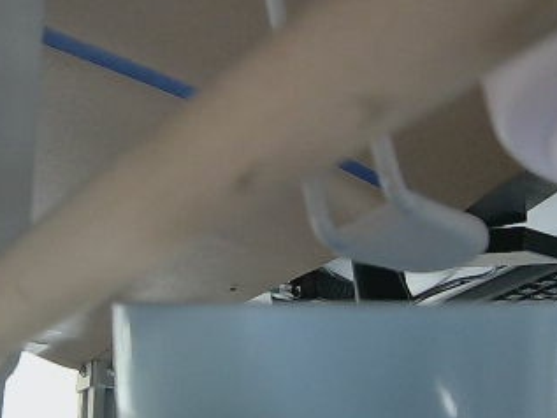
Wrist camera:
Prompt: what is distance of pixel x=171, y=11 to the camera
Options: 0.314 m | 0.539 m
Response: 0.314 m

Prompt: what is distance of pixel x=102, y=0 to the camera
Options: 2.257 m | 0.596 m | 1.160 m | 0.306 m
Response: 0.306 m

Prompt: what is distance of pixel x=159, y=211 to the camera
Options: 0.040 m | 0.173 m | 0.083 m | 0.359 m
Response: 0.083 m

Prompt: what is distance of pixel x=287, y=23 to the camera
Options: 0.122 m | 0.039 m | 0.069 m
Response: 0.069 m

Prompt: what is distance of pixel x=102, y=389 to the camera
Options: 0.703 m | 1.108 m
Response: 0.703 m

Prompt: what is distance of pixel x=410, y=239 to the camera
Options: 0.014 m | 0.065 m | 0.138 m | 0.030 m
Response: 0.138 m

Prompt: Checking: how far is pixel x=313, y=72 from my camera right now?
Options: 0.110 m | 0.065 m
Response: 0.065 m

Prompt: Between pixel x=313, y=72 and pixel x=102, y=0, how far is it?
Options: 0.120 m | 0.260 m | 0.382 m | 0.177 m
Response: 0.260 m

